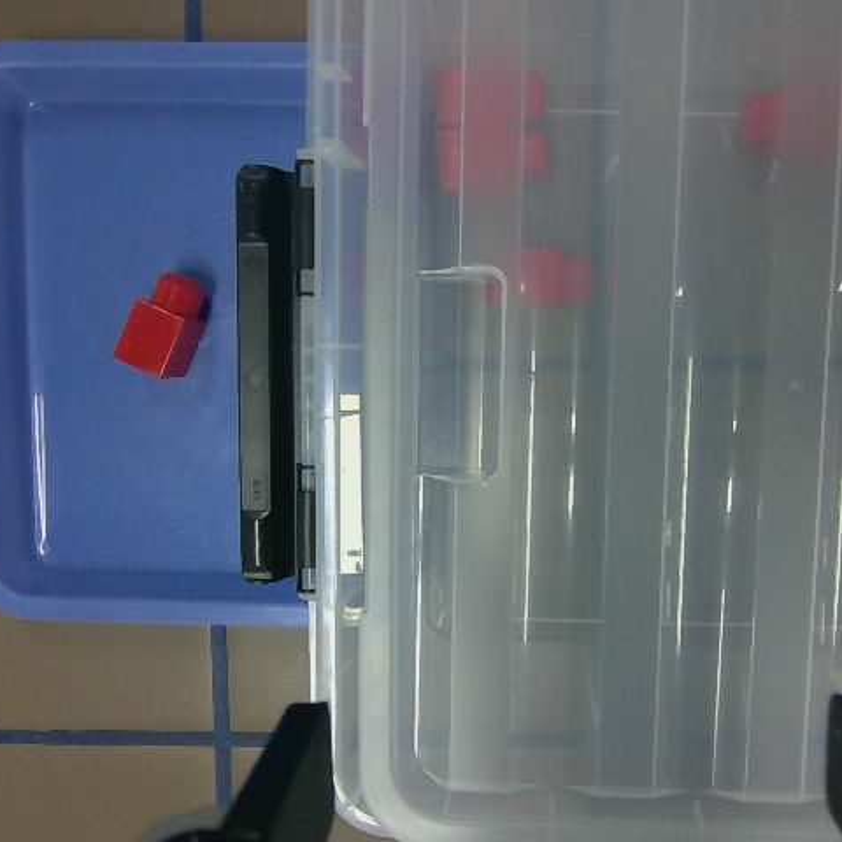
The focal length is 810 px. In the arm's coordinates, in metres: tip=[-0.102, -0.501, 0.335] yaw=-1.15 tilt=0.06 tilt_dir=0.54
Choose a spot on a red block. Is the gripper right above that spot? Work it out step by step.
Red block: at (162, 334)
Spot straight below the gripper: (541, 490)
Offset right in the picture ≈ -0.210 m
Offset up in the picture ≈ 0.096 m
Picture right, in the arm's axes = (cos(yaw), sin(yaw)) = (cos(-1.15), sin(-1.15)) = (0.408, -0.913)
Picture up, in the arm's axes = (-sin(yaw), cos(yaw)) = (0.913, 0.408)
Move = offset right × picture right + offset up × picture up = -0.210 × (0.408, -0.913) + 0.096 × (0.913, 0.408) = (0.002, 0.231) m
Target = tip + move = (-0.102, -0.501) + (0.002, 0.231) = (-0.100, -0.270) m
Length of the move = √(0.002² + 0.231²) = 0.231 m
Lined up (within 0.02 m)? 0.231 ≥ 0.02, so no
